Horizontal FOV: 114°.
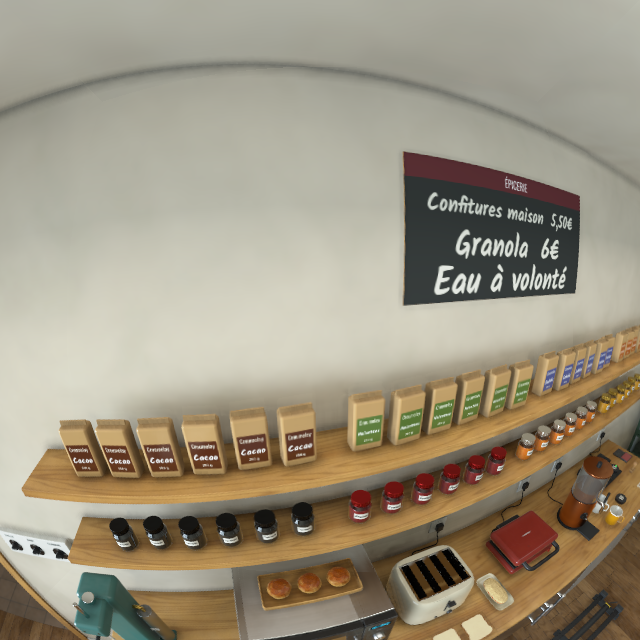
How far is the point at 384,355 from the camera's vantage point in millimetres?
887

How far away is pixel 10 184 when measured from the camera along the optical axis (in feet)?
1.643

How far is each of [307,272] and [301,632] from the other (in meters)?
1.058

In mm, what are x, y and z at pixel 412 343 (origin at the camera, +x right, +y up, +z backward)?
(266, -68, -902)

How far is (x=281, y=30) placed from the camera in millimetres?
469

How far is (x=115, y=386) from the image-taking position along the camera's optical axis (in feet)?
2.326

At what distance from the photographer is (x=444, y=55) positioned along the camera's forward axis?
0.534 metres

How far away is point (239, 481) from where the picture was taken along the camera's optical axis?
67.8cm

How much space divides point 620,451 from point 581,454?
17.78 inches

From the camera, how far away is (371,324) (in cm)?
85.2

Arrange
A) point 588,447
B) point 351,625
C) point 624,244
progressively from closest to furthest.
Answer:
point 351,625 → point 624,244 → point 588,447

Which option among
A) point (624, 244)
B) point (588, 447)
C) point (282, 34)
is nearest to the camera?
point (282, 34)

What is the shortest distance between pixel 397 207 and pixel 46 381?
106.5 centimetres

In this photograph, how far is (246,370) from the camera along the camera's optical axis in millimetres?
793

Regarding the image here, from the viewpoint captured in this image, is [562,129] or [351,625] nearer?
[351,625]

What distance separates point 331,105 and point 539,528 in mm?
1856

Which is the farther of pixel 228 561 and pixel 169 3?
pixel 228 561

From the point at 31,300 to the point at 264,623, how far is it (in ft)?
3.728

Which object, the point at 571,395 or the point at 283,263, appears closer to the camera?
the point at 283,263

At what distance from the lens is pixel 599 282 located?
3.731 feet

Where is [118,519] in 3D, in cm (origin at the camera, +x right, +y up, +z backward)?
(-59.9, -59.3, -69.8)

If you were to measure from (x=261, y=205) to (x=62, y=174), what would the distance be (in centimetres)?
51.9

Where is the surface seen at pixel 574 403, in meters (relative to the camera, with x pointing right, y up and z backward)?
(1.350, -0.443, -1.300)
